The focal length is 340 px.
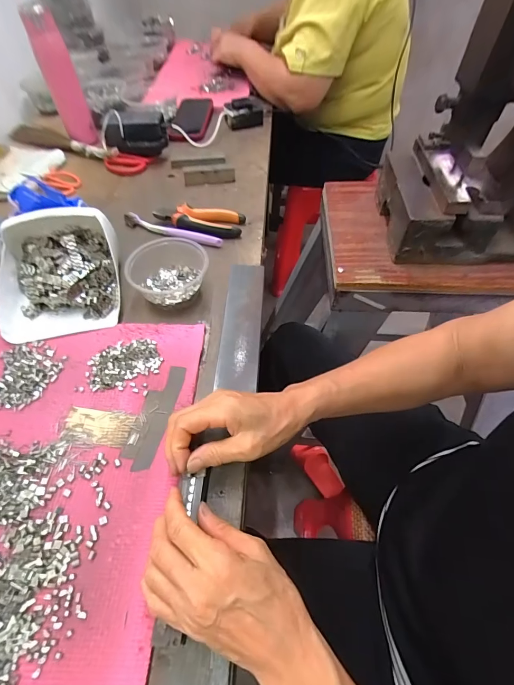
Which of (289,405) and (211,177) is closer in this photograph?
(289,405)

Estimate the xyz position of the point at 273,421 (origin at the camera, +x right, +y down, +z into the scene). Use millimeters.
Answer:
(14, 70, 296)

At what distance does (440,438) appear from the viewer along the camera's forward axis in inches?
21.27

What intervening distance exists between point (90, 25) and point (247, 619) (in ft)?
4.410

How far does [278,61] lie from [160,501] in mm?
973

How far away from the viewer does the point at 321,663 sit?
208mm

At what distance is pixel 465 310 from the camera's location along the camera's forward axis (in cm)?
57.6

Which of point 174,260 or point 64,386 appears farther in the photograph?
point 174,260

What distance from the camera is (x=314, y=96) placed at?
2.861 feet

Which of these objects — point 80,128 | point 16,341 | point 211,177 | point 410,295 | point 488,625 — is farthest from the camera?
point 80,128

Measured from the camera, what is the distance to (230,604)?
0.211 meters

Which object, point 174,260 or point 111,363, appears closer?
point 111,363

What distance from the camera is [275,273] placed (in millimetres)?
1443

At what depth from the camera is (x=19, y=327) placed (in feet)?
1.385

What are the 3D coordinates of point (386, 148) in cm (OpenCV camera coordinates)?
(39.0, -58.5, 109.3)

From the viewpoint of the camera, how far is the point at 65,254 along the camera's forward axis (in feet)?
1.459

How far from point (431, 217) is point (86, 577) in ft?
1.950

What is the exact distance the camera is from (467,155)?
0.516m

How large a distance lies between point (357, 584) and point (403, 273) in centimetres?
45.3

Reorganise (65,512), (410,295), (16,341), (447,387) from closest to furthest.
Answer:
(65,512) < (447,387) < (16,341) < (410,295)

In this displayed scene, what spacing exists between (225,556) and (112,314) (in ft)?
1.083

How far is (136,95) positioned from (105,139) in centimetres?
24.0

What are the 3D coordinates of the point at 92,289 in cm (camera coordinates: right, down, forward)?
(-21.9, -6.9, 44.1)
